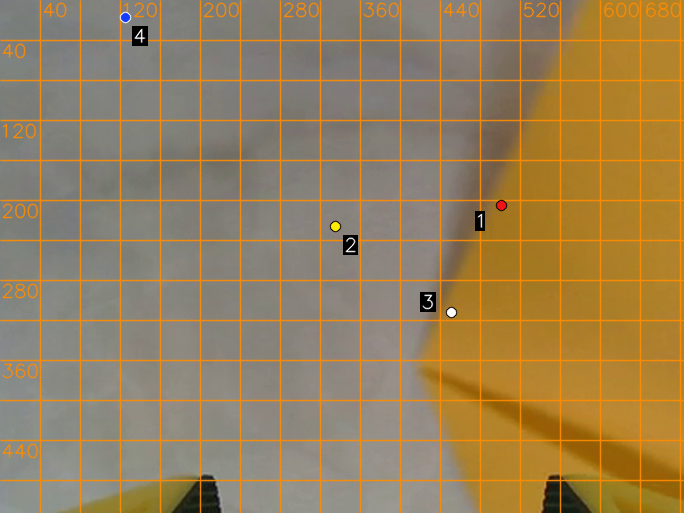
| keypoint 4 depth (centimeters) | 13 |
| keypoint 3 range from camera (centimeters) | 15 |
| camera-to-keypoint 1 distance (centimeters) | 15 |
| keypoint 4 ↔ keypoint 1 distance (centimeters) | 9 |
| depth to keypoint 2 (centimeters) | 14 |
